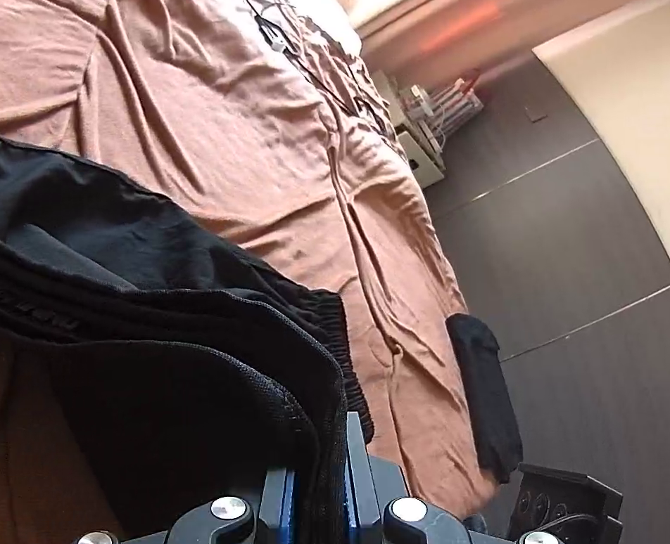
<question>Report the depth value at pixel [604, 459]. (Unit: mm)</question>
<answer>1224 mm</answer>
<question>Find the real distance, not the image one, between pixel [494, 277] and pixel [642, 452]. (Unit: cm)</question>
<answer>91.1 cm</answer>
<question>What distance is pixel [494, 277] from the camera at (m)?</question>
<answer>1.665 m</answer>
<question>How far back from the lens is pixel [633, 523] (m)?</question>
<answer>1.076 m</answer>
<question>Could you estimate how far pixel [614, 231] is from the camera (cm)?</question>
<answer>143.6 cm</answer>
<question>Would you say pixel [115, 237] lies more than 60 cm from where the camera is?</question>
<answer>no</answer>
